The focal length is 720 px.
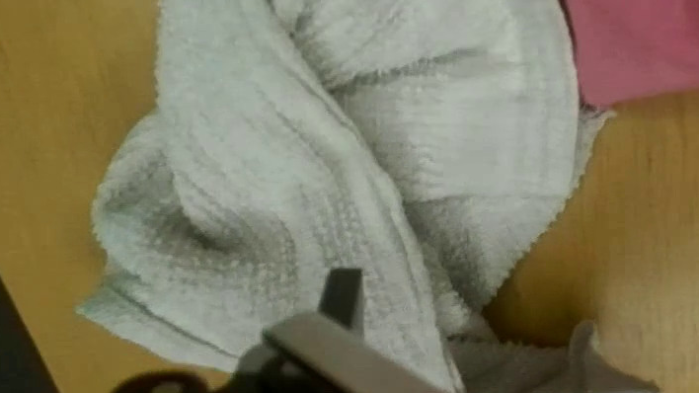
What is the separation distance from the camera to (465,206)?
0.238 m

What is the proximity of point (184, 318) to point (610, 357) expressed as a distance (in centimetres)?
16.0

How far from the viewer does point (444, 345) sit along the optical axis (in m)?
0.237

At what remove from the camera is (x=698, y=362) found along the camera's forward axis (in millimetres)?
267

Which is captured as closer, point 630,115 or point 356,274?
point 356,274

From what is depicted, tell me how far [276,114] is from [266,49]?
0.020 meters

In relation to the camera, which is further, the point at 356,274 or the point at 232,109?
the point at 232,109

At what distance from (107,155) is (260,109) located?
0.107 metres

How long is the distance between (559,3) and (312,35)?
0.233ft

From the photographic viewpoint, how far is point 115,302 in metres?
0.278

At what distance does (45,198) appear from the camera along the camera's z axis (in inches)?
12.35

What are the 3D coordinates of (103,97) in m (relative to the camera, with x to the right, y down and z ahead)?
(-0.092, -0.038, 0.286)

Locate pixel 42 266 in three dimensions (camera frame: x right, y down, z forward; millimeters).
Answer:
(-132, 30, 330)

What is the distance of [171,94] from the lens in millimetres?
222

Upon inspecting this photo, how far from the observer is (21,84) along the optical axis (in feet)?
0.961

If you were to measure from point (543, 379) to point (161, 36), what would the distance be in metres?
0.169

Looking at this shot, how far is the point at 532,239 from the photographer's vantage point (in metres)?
0.244

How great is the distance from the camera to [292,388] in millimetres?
108

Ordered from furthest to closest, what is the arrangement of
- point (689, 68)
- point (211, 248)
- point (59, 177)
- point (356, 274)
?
point (59, 177) > point (211, 248) > point (689, 68) > point (356, 274)

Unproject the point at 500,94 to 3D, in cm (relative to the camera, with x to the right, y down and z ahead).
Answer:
(4.6, -3.1, 21.7)

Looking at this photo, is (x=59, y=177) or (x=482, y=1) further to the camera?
(x=59, y=177)

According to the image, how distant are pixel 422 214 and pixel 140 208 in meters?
0.092

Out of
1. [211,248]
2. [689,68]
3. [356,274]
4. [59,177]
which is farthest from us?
[59,177]
